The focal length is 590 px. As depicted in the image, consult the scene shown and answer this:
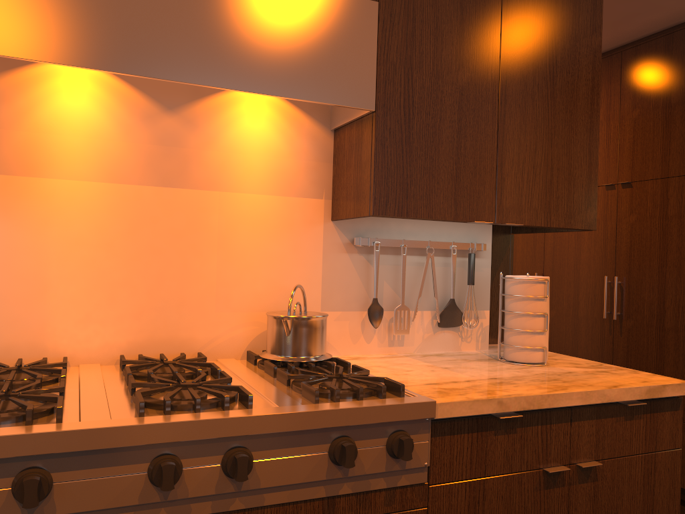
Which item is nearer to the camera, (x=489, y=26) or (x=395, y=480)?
(x=395, y=480)

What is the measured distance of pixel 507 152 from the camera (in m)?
1.92

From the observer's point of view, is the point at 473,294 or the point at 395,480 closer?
the point at 395,480

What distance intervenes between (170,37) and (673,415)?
5.77 ft

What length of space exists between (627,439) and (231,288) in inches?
48.9

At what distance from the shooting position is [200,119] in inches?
71.8

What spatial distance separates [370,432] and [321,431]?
12cm

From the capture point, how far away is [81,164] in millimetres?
1687

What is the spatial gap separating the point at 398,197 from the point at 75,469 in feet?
3.59

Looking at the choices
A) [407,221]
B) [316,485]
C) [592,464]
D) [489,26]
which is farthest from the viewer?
[407,221]

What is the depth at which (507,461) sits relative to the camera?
1.50 meters

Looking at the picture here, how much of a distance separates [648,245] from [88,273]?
295 cm

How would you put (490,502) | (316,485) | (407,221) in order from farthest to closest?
(407,221)
(490,502)
(316,485)

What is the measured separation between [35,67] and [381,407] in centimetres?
131

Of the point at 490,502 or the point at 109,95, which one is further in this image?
the point at 109,95

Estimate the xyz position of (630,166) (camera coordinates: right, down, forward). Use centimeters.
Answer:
(168, -53, 346)

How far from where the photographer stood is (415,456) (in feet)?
4.53

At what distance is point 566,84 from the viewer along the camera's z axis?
6.65 feet

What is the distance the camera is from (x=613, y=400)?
1618 millimetres

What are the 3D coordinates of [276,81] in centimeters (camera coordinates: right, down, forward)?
(-18, -47, 160)

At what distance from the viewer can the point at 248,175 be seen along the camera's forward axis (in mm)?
1886

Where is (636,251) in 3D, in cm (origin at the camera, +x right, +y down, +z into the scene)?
(169, -3, 341)

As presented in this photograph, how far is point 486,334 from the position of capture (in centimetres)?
227
